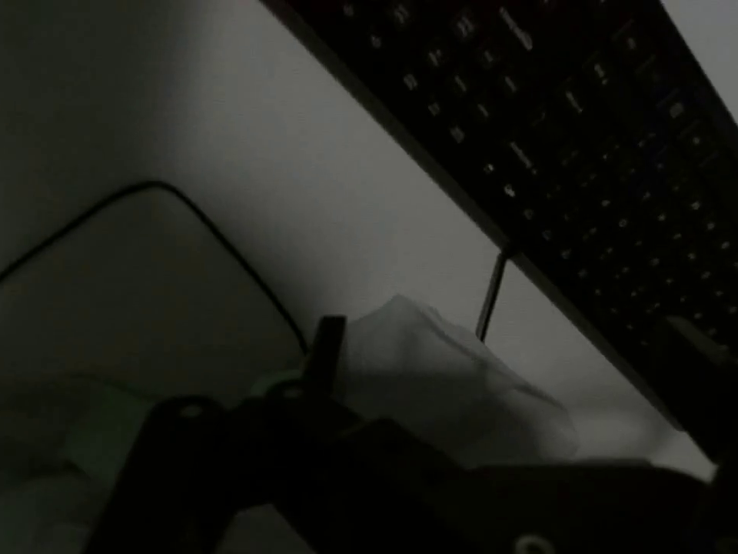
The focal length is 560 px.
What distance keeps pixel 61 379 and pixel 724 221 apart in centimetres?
44.8

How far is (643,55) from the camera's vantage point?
0.292 m

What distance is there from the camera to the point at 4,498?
38.4 cm

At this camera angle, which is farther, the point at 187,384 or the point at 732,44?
the point at 187,384

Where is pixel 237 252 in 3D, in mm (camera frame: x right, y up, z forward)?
(-82, 15, 357)

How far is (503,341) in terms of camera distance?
39.7 centimetres

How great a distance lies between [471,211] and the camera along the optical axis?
1.135 feet

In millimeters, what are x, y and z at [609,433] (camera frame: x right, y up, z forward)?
(194, -126, 448)

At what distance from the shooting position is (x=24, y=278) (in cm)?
36.4

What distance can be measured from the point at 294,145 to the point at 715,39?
0.778ft

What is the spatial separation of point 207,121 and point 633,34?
23.2cm

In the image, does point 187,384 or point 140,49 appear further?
point 187,384

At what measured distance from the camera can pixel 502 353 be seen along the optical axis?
1.320ft

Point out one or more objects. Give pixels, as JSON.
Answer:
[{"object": "cord", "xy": [493, 293]}]

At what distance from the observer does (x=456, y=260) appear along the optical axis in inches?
14.38

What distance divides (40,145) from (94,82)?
5.0 cm

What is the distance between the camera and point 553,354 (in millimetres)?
405
